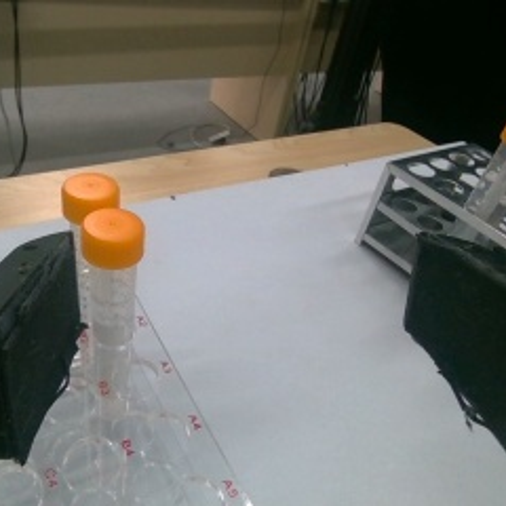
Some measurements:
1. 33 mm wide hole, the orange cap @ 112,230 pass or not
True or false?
true
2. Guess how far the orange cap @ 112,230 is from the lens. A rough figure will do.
~148 mm
